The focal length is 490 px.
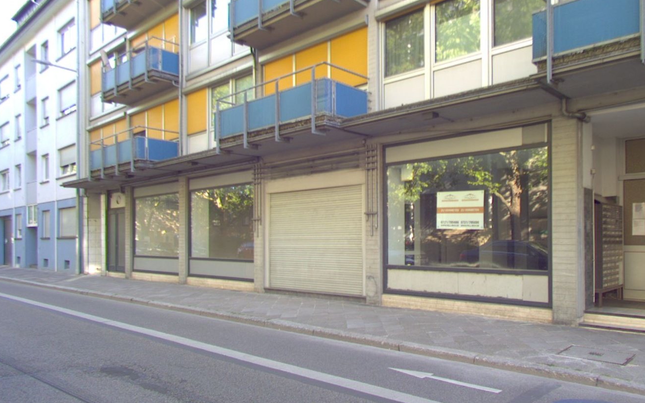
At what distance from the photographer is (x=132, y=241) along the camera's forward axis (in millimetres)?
18729

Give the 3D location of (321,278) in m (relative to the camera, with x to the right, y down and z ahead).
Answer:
(-0.02, 1.77, 11.57)

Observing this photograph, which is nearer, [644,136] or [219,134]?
[644,136]

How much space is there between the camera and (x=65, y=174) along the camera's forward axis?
81.8 ft

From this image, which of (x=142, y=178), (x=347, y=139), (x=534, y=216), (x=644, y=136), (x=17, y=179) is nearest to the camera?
(x=644, y=136)

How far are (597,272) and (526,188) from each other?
8.08 m

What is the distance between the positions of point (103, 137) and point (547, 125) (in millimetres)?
18230

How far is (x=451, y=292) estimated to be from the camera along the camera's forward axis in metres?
9.12

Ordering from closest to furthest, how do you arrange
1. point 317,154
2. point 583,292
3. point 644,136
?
point 583,292 → point 644,136 → point 317,154

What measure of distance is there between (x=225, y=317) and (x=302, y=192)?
368 cm

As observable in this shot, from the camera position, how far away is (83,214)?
72.3 feet

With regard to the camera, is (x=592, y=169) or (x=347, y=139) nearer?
(x=592, y=169)

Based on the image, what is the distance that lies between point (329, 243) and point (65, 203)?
17292mm

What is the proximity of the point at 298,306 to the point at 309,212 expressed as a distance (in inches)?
92.6

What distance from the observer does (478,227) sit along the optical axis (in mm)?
8859

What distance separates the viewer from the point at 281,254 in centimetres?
1275

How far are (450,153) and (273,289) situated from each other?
598 cm

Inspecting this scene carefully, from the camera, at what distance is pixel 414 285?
31.9 ft

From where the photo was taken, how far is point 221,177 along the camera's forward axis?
14.9 meters

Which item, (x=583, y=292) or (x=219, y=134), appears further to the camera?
(x=219, y=134)

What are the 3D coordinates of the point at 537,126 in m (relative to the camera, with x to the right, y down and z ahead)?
(3.62, -1.23, 8.13)

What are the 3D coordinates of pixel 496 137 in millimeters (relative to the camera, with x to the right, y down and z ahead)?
(3105, -1102, 8658)

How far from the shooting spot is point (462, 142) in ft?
30.0
